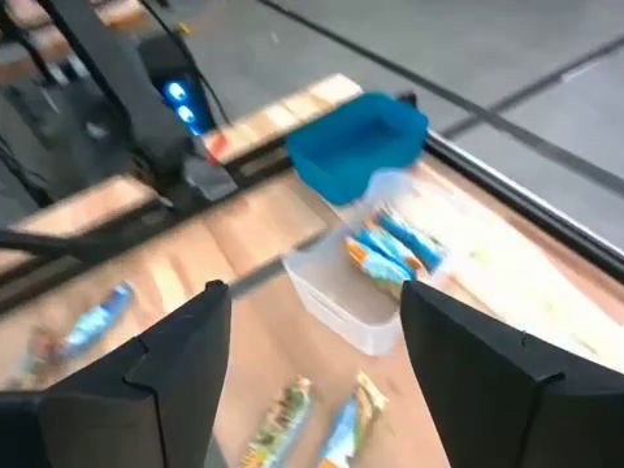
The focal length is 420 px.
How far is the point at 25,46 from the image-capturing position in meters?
1.22

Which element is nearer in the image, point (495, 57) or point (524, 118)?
point (524, 118)

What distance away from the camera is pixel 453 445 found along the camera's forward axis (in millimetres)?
84

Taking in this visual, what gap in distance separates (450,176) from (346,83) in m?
0.32

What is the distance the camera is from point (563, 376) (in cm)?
6.3

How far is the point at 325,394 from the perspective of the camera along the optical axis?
0.44 metres

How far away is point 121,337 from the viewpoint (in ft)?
1.70

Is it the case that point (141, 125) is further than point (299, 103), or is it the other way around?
point (299, 103)

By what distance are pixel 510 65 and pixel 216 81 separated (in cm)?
171.8

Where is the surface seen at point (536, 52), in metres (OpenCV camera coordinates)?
(1.232, -1.000, 2.388)

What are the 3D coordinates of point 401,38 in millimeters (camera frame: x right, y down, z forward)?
(562, -1242, 2707)

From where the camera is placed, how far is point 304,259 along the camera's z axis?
49.2cm

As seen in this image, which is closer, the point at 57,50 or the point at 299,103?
the point at 299,103

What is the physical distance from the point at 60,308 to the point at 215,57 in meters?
2.73

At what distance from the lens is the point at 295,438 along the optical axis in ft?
1.36

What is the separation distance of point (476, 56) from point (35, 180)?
232.2 centimetres

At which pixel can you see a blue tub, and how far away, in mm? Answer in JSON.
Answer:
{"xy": [359, 144], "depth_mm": 700}

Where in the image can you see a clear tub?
(345, 287)

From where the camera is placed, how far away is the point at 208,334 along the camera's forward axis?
81mm
